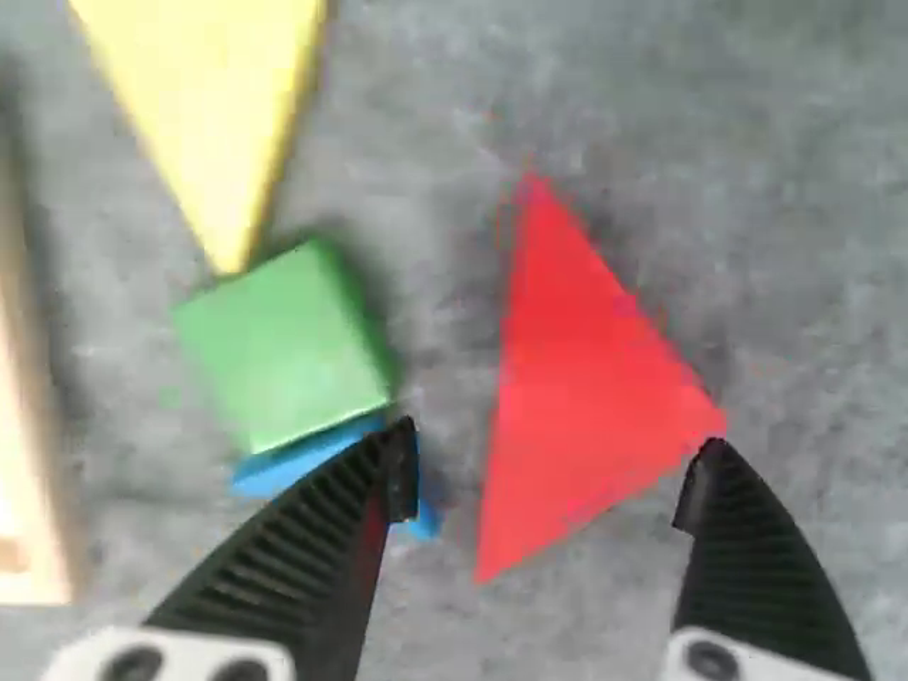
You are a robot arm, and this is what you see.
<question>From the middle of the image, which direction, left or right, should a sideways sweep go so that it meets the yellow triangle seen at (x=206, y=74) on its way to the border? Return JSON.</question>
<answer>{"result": "left"}</answer>
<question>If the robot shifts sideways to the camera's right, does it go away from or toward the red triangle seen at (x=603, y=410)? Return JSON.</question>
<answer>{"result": "toward"}</answer>
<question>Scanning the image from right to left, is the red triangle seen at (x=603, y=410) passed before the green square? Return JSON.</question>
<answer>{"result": "yes"}</answer>
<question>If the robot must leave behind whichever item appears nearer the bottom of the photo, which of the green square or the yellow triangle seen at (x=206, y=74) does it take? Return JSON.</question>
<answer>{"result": "the yellow triangle"}</answer>
